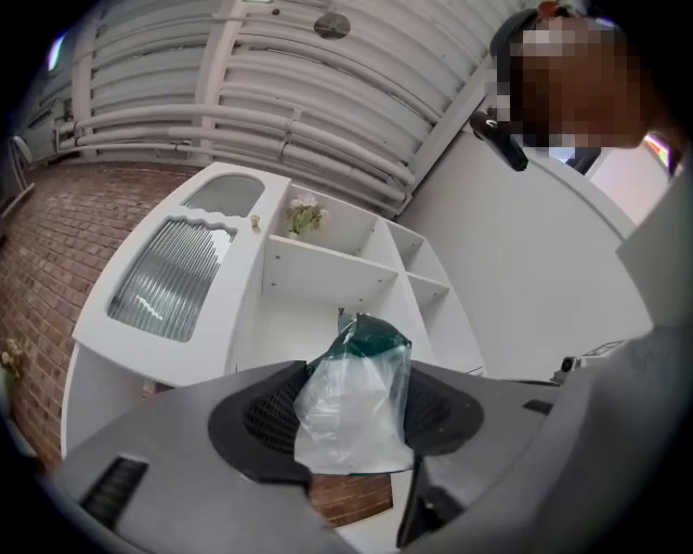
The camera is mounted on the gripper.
From where this photo was taken, how far away is the small potted plant at 303,214? Round it. Say it as you would aloud. Fifty-two centimetres.
Is the distance from the camera to the pack at 355,400 smaller than the distance from the camera to pixel 402,201? Yes.
Estimate, in the real 3D scene, the distance from the small potted plant at 303,214 to the pack at 355,400. Round it. Say it as you would aloud. Fifty-five centimetres.
What depth would a depth sensor at the camera report for pixel 433,321? Round it. Say it as you would aloud. Sixty-five centimetres.
Compute the depth of pixel 384,226 in camera coordinates. Round it. Say it as you would aloud. Sixty-seven centimetres.
Distance from camera to pixel 332,161 minus distance to pixel 342,295: what is it? Round it. Say it as you would aloud. Forty-three centimetres.
